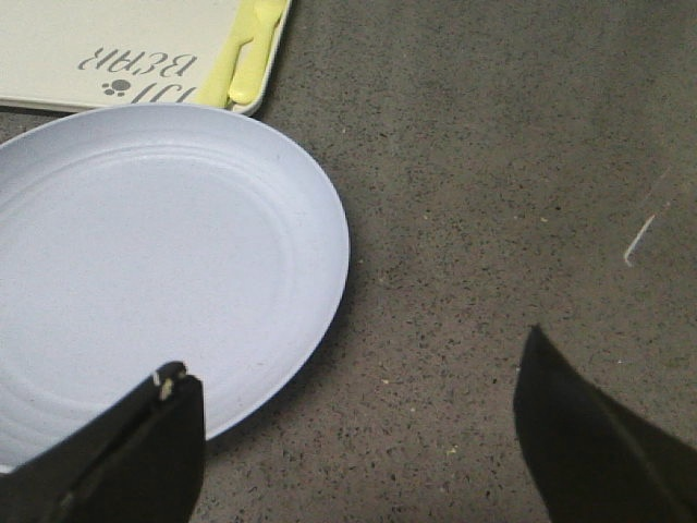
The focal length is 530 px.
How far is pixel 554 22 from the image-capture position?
476mm

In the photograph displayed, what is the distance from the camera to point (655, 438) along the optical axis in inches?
3.08

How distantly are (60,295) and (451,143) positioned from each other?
261 millimetres

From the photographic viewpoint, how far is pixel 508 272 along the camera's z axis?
1.011 feet

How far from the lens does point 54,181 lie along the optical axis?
32.5 cm

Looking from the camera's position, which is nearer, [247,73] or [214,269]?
[214,269]

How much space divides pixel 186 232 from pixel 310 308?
3.78 inches

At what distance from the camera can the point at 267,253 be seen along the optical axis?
305mm

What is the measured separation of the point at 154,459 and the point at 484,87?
1.266 ft

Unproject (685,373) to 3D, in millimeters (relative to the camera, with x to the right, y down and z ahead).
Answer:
(173, 63, 275)

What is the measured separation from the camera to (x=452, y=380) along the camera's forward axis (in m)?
0.267

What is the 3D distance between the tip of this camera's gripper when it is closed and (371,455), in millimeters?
142

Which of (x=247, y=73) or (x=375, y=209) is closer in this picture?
(x=375, y=209)

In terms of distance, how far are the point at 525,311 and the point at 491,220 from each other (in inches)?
2.55

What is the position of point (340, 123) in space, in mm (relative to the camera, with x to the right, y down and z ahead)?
(-3, -89, 383)

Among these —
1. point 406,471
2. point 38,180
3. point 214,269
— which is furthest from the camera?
point 38,180

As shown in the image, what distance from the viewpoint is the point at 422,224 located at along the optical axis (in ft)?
1.078

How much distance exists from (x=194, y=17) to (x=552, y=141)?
303 mm

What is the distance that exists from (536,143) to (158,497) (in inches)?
13.75

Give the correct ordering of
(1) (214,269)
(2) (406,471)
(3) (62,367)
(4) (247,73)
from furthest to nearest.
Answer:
1. (4) (247,73)
2. (1) (214,269)
3. (3) (62,367)
4. (2) (406,471)

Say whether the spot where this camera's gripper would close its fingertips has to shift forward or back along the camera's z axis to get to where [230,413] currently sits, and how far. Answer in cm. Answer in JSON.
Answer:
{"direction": "forward", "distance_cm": 11.6}

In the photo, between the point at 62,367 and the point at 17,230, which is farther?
the point at 17,230

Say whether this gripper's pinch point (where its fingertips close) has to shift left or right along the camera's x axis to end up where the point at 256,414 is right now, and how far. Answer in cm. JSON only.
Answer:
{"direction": "left", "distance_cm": 4.5}

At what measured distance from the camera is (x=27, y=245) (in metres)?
0.304

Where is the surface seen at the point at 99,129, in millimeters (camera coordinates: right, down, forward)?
(-151, -74, 334)

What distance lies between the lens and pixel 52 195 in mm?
322

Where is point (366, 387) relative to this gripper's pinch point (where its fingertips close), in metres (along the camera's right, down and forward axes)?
(0.008, 0.036, 0.147)
